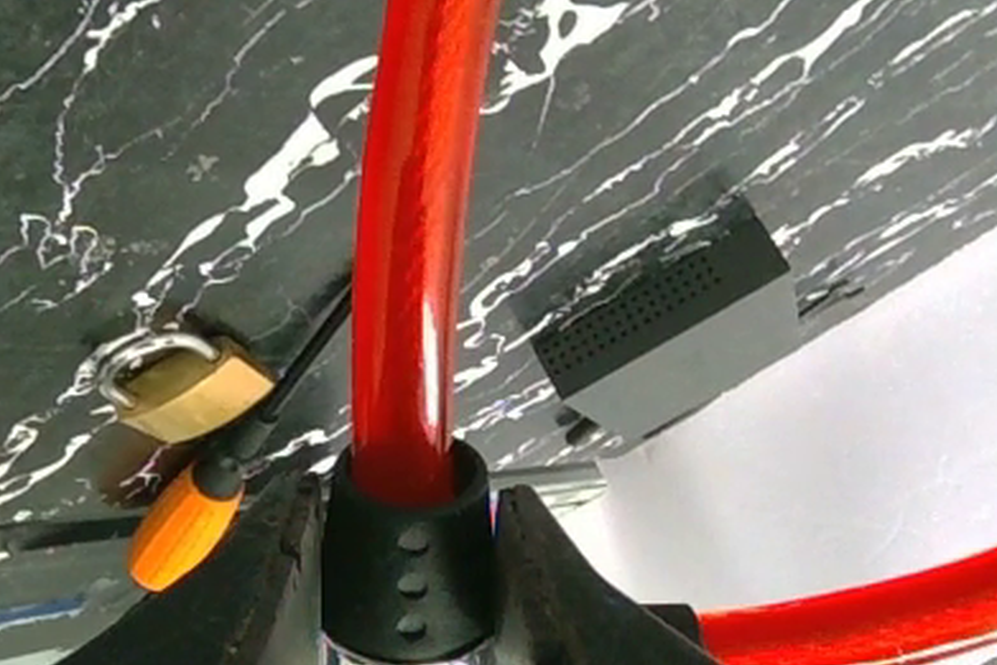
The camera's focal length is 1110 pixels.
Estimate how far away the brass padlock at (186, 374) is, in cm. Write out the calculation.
True span ≈ 3.6 cm
Opposite edges: (126, 422), (228, 342)
Span in the image = √((228 - 126)² + (422 - 342)²) = 130 px
Distance = focal length × true span / span in the image = 1110 × 3.6 / 130 = 30.7 cm
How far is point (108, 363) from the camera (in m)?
0.283
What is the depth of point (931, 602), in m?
0.154
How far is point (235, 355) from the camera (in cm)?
29.8
